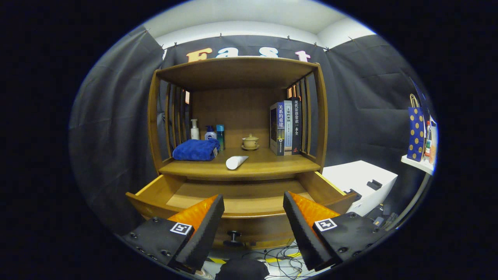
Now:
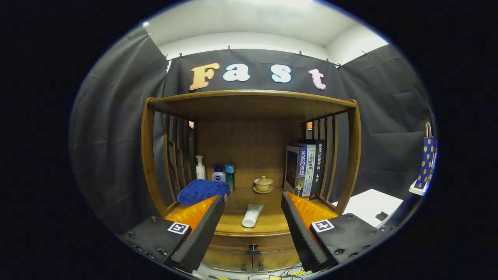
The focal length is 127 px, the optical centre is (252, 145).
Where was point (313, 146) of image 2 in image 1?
[290, 102]
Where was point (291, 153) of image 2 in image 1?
[272, 111]
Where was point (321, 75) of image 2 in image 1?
[308, 56]
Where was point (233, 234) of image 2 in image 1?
[218, 173]
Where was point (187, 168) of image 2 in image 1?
[183, 131]
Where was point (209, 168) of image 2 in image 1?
[202, 130]
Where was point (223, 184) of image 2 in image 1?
[214, 140]
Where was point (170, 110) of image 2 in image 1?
[172, 78]
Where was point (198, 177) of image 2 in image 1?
[192, 138]
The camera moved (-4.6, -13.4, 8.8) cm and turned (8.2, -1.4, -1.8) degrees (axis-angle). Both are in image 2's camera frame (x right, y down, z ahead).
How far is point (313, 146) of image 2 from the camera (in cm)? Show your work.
In image 1: (290, 102)
Lens distortion: too large to triangulate
Depth ≈ 43.0 cm
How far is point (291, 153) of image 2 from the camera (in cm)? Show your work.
In image 1: (272, 111)
Lens distortion: too large to triangulate
Depth ≈ 51.9 cm
